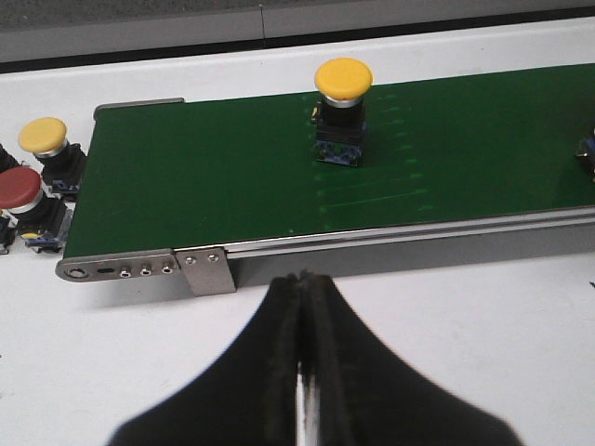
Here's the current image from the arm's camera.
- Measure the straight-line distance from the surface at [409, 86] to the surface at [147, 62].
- around 31.8 centimeters
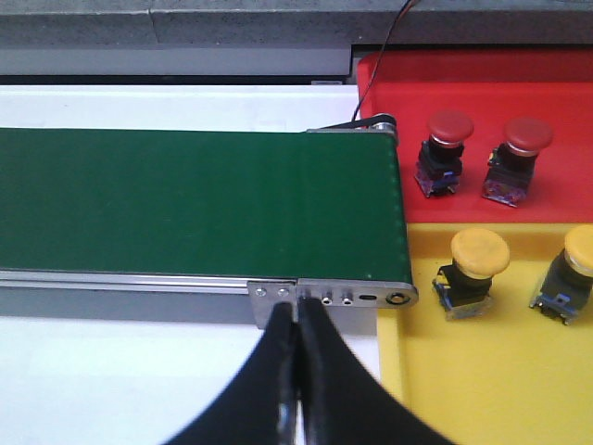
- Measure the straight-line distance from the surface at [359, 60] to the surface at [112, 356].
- around 40.6 centimeters
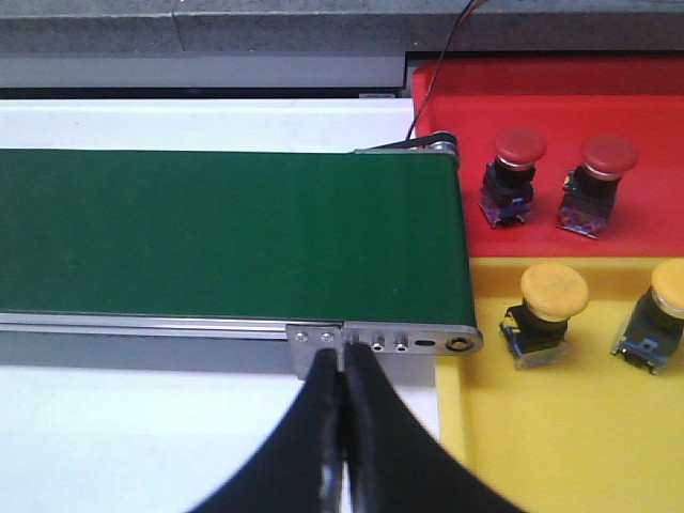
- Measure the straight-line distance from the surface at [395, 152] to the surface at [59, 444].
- around 30.3 centimeters
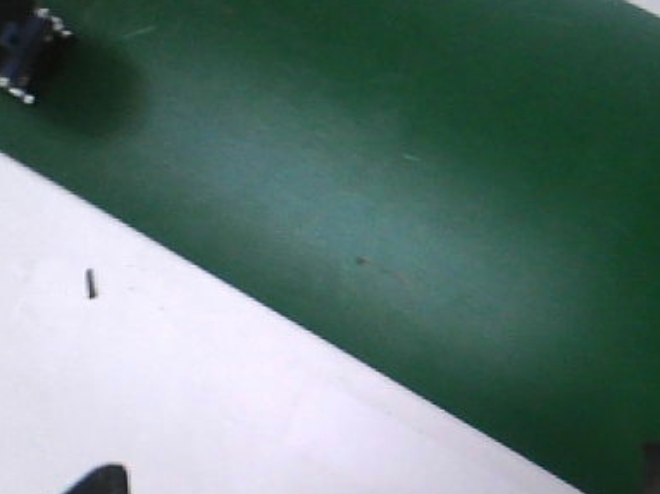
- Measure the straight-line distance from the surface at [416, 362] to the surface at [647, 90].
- around 11.7 centimeters
